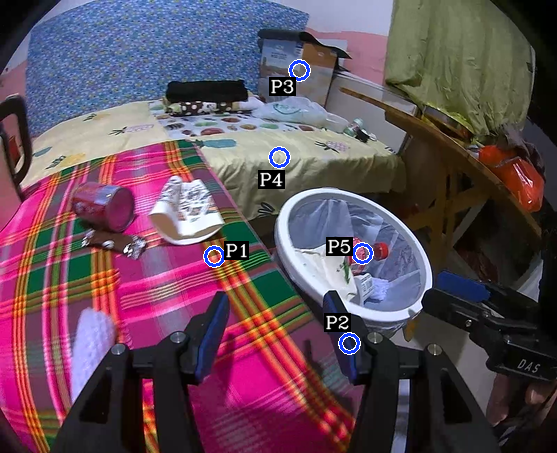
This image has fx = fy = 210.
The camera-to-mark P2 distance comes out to 0.07 metres.
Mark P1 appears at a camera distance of 0.21 metres.
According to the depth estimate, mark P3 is 0.89 metres from the camera.
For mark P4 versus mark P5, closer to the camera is mark P5.
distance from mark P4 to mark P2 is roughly 0.61 metres
